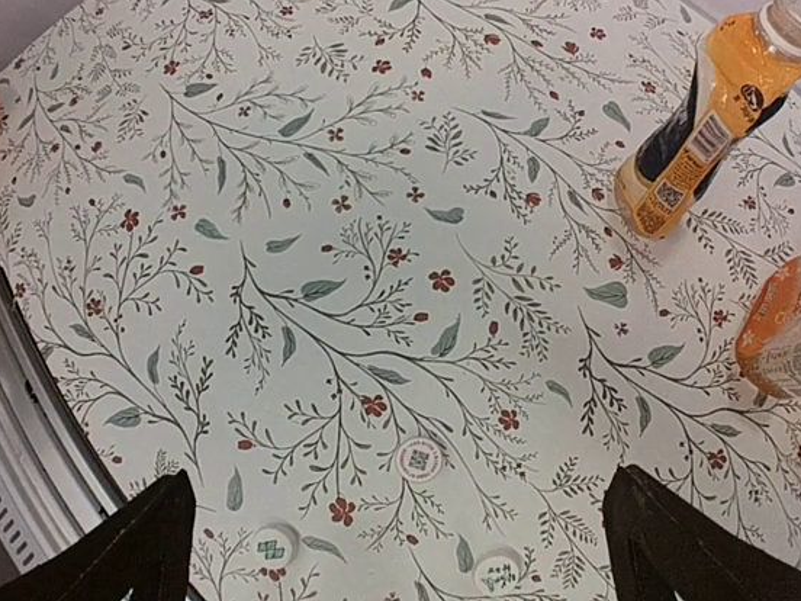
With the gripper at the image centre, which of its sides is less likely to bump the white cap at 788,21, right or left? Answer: left
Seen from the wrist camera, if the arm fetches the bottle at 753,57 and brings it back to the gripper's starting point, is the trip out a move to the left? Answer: no
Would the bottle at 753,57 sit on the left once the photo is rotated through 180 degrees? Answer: yes
